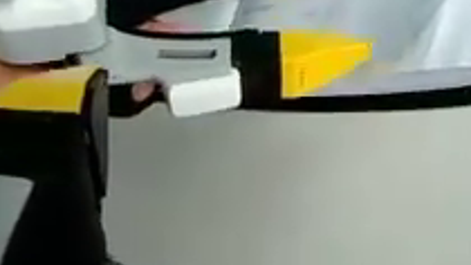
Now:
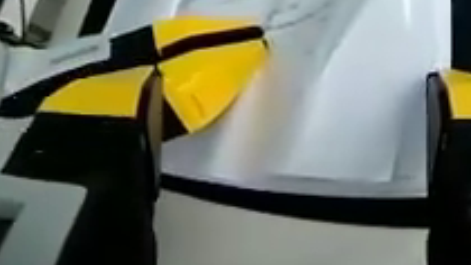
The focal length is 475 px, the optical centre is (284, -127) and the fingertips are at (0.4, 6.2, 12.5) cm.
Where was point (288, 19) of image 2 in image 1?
out of view
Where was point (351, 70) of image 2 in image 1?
[434, 35]
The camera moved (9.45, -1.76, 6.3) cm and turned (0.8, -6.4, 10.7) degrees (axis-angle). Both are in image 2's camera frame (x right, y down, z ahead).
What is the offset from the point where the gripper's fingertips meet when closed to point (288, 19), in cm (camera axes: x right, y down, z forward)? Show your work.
In image 1: out of view, so can't triangulate
Depth by eye ≈ 19.3 cm
Right of the camera ≈ 0.2 cm
Down from the camera ≈ 6.1 cm
Offset = (right, down, depth) − fingertips = (0.2, 6.1, 19.3) − (0.4, 6.2, 12.5) = (-0.2, -0.1, 6.8) cm
Would the fingertips close on that exact spot? no
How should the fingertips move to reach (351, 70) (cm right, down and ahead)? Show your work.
In image 1: (434, 35)
Lens distortion: too large to triangulate
Depth by eye ≈ 14.5 cm
Right of the camera ≈ 2.2 cm
Down from the camera ≈ 6.5 cm
Offset = (right, down, depth) − fingertips = (2.2, 6.5, 14.5) − (0.4, 6.2, 12.5) = (1.8, 0.3, 2.0) cm
Would the fingertips close on that exact spot? no
